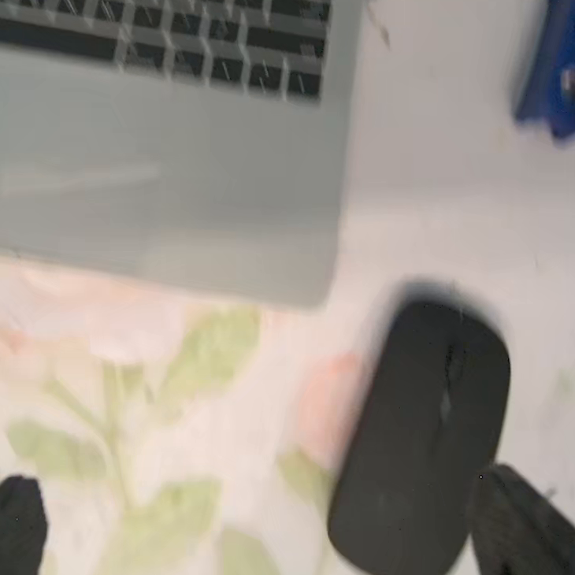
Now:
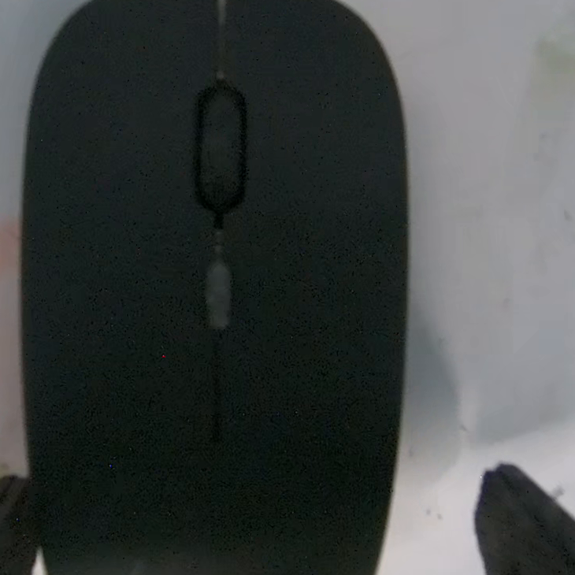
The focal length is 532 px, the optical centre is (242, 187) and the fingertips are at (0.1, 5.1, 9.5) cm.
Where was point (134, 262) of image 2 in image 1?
[409, 390]
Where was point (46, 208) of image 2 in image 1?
[384, 358]
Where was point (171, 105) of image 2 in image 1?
[439, 344]
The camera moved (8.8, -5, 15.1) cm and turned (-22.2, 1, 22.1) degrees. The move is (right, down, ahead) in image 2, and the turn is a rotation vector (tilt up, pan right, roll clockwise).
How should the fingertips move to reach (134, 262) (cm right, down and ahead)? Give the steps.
In image 1: (409, 390)
Lens distortion: small
Corrected for the turn = (409, 390) rotated by (22.2, -1, -22.1) degrees = (414, 108)
Shift in x = 414 - 134 = 280 px
Pixels from centre = 414 - 242 = 172 px
Depth = (focal length · move right - pixels from centre · move ahead) / shift = (532 · 8.8 - 172 · 15.1) / 280 = (4681.6 - 2597.2) / 280 = 2084.4 / 280 = 7.4 cm
Right of the camera = (x - centre x) · depth / focal length = (134 - 242) · 7.4 / 532 = -1.5 cm
Down from the camera = (y - centre y) · depth / focal length = (262 - 187) · 7.4 / 532 = 1.0 cm
Offset = (right, down, depth) - fingertips = (-1.5, 1.0, 7.4) - (0.1, 5.1, 9.5) = (-1.6, -4.1, -2.1) cm
If I closed now, would that point be between the fingertips? no
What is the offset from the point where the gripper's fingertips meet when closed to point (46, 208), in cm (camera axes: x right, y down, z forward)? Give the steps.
In image 1: (384, 358)
Lens distortion: small
Corrected for the turn = (384, 358) rotated by (22.2, -1, -22.1) degrees = (384, 89)
Shift in x = 384 - 46 = 338 px
Pixels from centre = 384 - 242 = 142 px
Depth = (focal length · move right - pixels from centre · move ahead) / shift = (532 · 8.8 - 142 · 15.1) / 338 = (4681.6 - 2144.2) / 338 = 2537.4 / 338 = 7.5 cm
Right of the camera = (x - centre x) · depth / focal length = (46 - 242) · 7.5 / 532 = -2.8 cm
Down from the camera = (y - centre y) · depth / focal length = (208 - 187) · 7.5 / 532 = 0.3 cm
Offset = (right, down, depth) - fingertips = (-2.8, 0.3, 7.5) - (0.1, 5.1, 9.5) = (-2.9, -4.8, -2.0) cm
If I closed now, would that point be between the fingertips? no
